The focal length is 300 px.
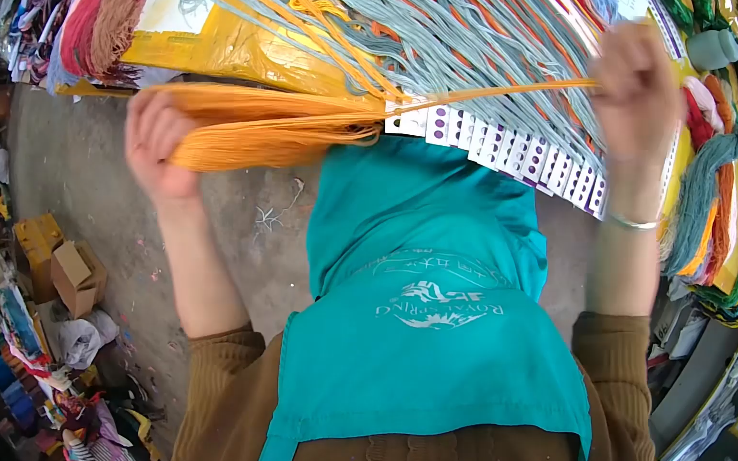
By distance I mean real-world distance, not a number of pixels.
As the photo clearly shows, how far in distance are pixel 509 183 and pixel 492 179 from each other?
0.102 ft

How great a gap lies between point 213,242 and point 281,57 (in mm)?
241

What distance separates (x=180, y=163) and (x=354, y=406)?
10.31 inches

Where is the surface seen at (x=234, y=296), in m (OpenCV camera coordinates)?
(-0.170, 0.087, 0.343)

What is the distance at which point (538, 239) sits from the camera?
0.448m

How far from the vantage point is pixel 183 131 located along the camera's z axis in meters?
0.223

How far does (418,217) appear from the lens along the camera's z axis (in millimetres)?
440

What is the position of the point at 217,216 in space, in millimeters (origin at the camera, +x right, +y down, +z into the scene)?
(-628, -47, 1111)

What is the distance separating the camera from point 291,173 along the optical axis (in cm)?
102.5

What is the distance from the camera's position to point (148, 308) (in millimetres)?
1321

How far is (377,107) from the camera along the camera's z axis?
0.317 metres

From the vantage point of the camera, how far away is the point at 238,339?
32.5 cm

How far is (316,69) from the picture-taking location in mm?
315

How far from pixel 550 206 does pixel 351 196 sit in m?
0.862

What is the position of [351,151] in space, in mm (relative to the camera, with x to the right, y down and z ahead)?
(-29, -131, 478)

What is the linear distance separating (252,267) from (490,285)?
1.060 metres

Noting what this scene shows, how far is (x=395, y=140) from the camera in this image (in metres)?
0.477
